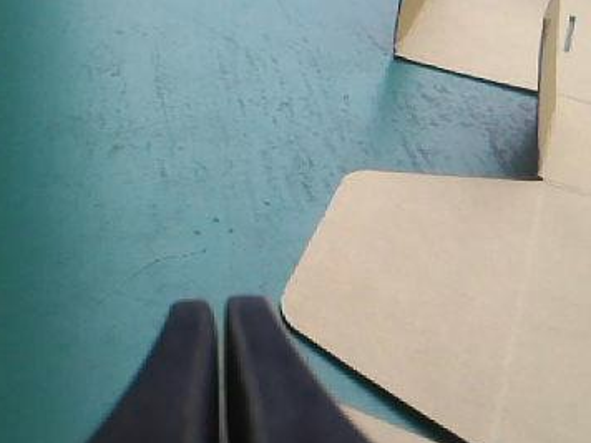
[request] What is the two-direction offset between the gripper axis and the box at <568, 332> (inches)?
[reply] 6.2 inches right, 5.4 inches down
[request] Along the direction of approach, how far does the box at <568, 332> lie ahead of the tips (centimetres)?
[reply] 21.0 centimetres
